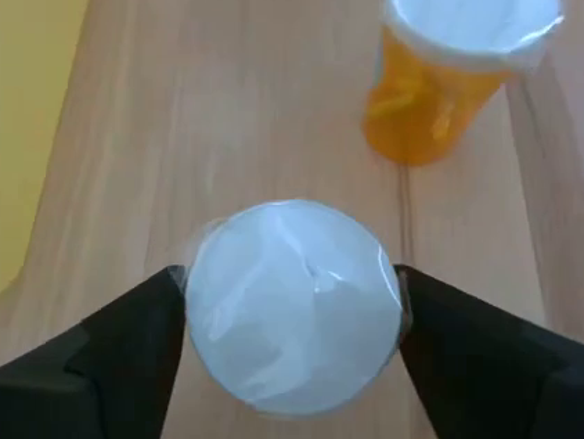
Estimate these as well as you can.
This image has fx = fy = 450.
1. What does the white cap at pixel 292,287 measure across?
Approximately 0.042 metres.
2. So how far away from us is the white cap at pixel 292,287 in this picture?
Estimated at 0.088 metres.
